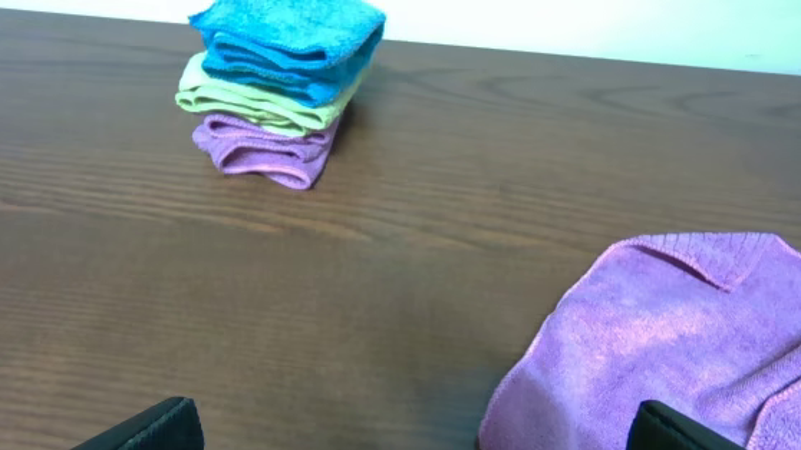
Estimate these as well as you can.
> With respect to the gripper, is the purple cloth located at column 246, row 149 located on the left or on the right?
left
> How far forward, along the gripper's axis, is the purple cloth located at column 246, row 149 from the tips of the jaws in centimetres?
28.1 centimeters
